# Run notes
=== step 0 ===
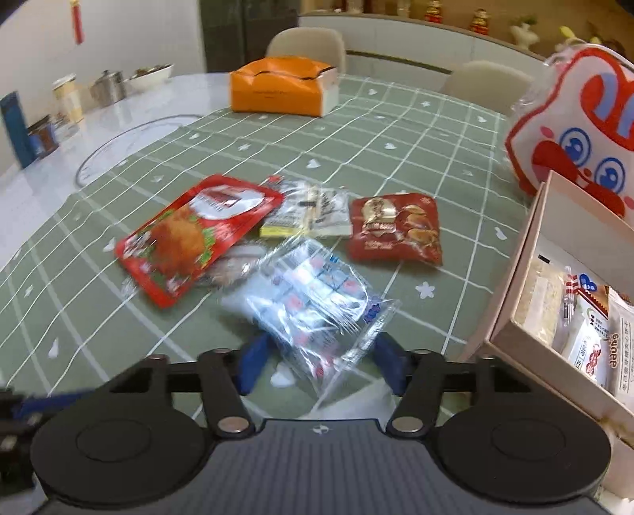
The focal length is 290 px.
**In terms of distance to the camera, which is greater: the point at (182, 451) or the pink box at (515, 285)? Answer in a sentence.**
The pink box at (515, 285) is deeper.

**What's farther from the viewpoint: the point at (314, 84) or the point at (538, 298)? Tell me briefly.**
The point at (314, 84), by depth.

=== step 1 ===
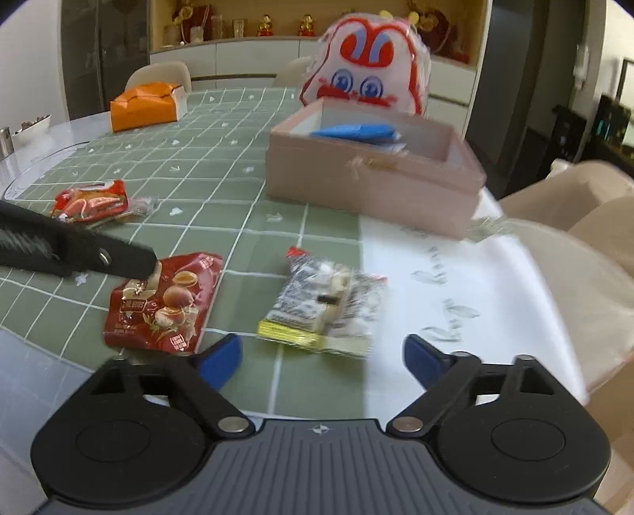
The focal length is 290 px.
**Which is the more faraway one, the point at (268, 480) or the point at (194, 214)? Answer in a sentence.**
The point at (194, 214) is further away.

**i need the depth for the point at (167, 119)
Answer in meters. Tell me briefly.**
Looks like 0.489 metres.

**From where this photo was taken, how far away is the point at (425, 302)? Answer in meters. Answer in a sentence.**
I'd estimate 0.200 metres.

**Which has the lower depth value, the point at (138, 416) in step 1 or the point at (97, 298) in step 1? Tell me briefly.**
Closer: the point at (138, 416) in step 1

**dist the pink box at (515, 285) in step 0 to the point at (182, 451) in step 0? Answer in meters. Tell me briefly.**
Approximately 0.146 metres.

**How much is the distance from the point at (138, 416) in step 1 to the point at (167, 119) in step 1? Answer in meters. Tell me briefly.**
approx 0.613 metres

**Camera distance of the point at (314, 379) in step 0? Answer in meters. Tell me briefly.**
Close to 0.143 metres.

